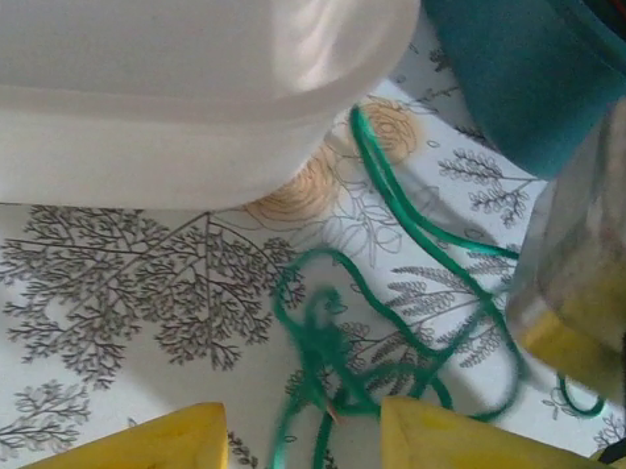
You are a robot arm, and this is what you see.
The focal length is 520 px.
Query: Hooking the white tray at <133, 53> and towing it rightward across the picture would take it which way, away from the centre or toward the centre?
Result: Toward the centre
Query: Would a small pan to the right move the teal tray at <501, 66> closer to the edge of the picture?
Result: No
